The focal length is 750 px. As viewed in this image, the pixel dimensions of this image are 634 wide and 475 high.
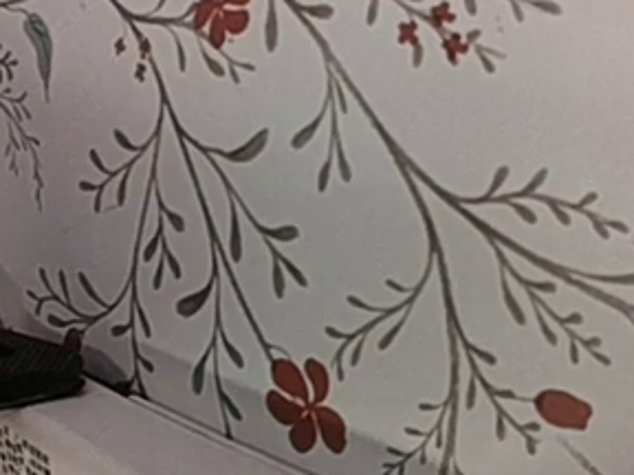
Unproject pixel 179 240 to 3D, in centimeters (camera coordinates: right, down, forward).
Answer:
(-2.7, 0.0, 14.7)

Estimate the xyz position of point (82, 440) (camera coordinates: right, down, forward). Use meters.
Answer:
(-0.045, 0.037, 0.133)

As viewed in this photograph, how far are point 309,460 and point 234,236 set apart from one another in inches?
1.66

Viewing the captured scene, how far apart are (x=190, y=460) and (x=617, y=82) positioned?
93 millimetres

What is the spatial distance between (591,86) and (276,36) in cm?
5.7

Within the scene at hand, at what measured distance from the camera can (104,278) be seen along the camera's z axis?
0.545 ft

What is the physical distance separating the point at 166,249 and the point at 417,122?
0.064m

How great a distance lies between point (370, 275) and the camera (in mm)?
116

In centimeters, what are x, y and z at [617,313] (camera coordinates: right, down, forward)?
(3.8, 0.9, 9.0)

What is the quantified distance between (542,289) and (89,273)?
111 mm

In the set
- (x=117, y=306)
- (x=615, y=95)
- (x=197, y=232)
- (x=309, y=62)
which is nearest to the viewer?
(x=615, y=95)

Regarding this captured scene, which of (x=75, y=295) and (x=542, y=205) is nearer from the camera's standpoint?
(x=542, y=205)

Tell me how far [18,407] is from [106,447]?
3.2 cm

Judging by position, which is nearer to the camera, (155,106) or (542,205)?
(542,205)

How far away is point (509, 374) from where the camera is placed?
0.101m

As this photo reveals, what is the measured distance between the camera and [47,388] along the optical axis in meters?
0.151

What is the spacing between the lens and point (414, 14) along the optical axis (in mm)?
108

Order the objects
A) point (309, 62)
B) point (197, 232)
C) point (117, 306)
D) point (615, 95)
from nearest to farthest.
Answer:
point (615, 95), point (309, 62), point (197, 232), point (117, 306)

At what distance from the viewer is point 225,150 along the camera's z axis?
137 millimetres

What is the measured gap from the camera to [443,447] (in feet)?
0.360

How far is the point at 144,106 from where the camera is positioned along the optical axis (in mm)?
153

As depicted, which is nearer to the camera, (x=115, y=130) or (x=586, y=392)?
(x=586, y=392)

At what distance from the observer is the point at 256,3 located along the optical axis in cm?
13.0
